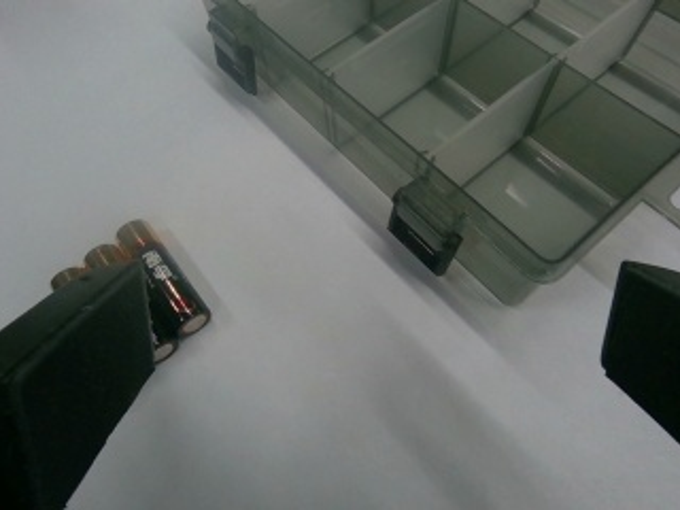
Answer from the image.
- Guess how far the box at [426, 166] is from the lens. Report lengths in meters. Roughly is fine.
- 0.14 m
- How far are the box at [426, 166] and the point at [358, 457] from each other? Report lengths in meters. Roughly is fine.
- 0.10 m
- What depth would a depth sensor at the camera report for the point at [655, 202]? Report lengths in meters. Roughly is fine.
- 0.14 m
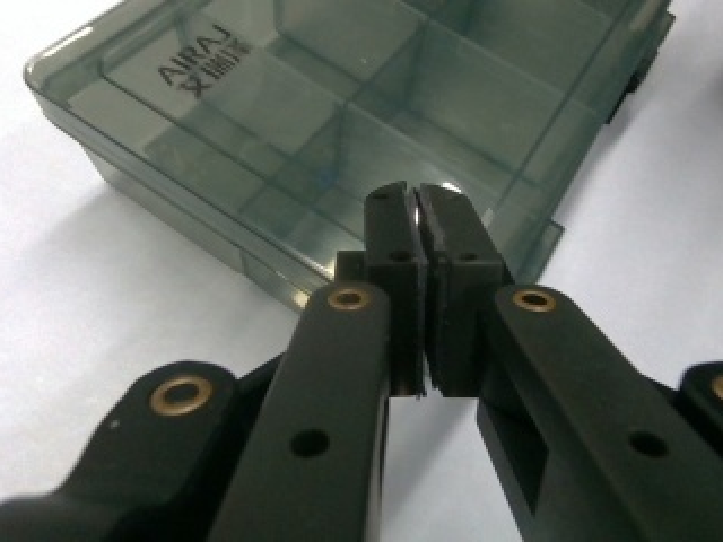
- Guess how far the point at [288, 217] is from the lens. Report lengths in meters. Roughly is fine.
- 0.17 m
- How far are the point at [719, 418] and the point at [157, 206] from each other? Report lengths in meters. Roughly is fine.
- 0.15 m
- What depth would a depth sensor at the camera report for the point at [157, 206]? Report lengths in meters. Roughly is fine.
- 0.16 m
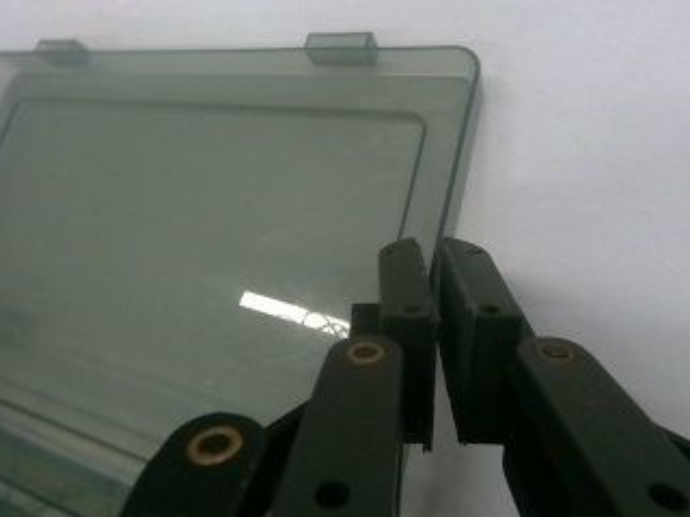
- Guess how far the lid at [175, 216] is from the lens. Report lengths in meters. Roughly is fine.
- 0.15 m
- How far are the point at [136, 345] and the lid at [175, 216] from each other? Report lengths in meters. Roughly is fine.
- 0.04 m
- What depth would a depth sensor at the camera report for the point at [544, 50]? Report lengths in meters. Roughly is fine.
- 0.12 m
